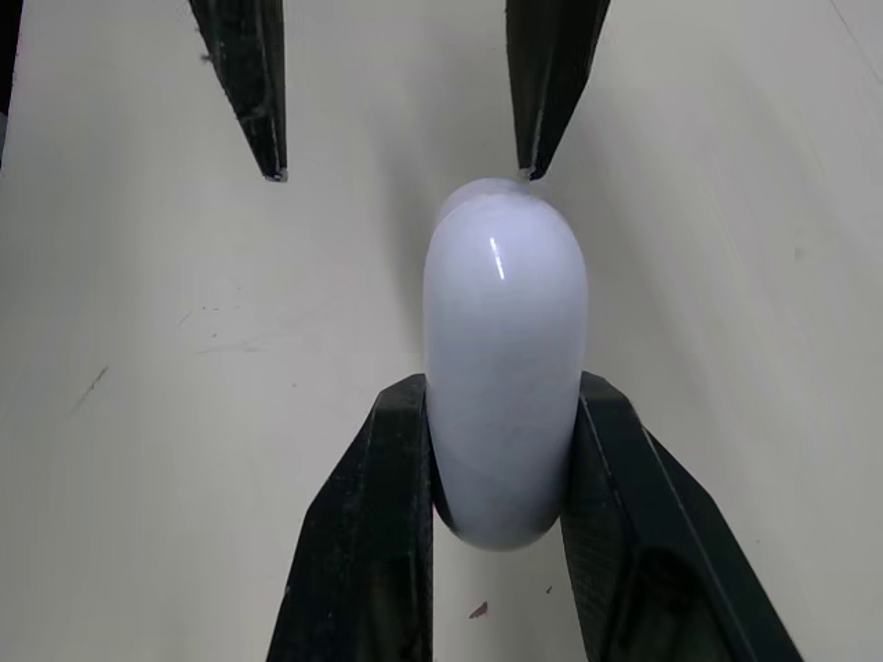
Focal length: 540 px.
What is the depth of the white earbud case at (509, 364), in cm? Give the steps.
Real span ≈ 2.1 cm
Edge pixels: (424, 364), (582, 364)
Span in pixels = 582 - 424 = 158 px
Depth = focal length * real span / span in pixels = 540 * 2.1 / 158 = 7.2 cm
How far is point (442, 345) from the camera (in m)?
0.070
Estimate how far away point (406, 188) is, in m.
0.227
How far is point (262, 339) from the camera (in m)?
0.203
